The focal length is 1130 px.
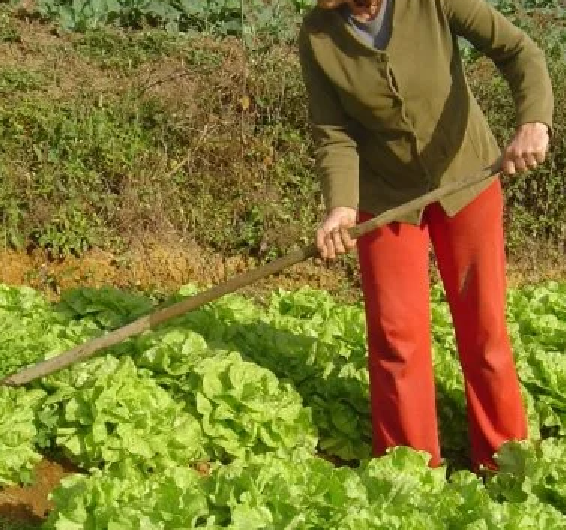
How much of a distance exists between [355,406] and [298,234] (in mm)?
3245

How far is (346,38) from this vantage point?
4.47 m

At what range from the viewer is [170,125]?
8.62m

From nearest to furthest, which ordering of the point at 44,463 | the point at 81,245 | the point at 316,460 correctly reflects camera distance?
the point at 316,460 → the point at 44,463 → the point at 81,245

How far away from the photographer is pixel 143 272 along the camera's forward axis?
8.33 m

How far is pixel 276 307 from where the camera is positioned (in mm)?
6604

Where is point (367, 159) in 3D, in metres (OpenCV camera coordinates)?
(0.36, -0.45, 4.81)

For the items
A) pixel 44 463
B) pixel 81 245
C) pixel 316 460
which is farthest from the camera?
pixel 81 245

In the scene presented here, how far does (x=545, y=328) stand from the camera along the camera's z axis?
256 inches

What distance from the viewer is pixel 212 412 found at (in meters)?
5.18

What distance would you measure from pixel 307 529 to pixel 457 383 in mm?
2097

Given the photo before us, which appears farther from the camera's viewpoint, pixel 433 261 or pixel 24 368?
pixel 433 261

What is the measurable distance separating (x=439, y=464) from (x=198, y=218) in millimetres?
4046

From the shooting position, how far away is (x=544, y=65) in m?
4.51

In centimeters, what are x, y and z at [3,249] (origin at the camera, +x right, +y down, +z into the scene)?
(-199, -11, 805)

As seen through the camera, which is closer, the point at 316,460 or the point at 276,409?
the point at 316,460

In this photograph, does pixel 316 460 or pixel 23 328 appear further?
pixel 23 328

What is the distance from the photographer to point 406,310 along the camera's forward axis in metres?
4.71

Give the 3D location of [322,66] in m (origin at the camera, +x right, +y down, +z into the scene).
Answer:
(0.16, -0.80, 4.54)

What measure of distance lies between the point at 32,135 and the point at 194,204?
1.31 metres

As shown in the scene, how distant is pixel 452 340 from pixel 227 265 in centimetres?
273

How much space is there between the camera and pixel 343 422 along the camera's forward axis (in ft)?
18.1

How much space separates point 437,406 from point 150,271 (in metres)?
3.26
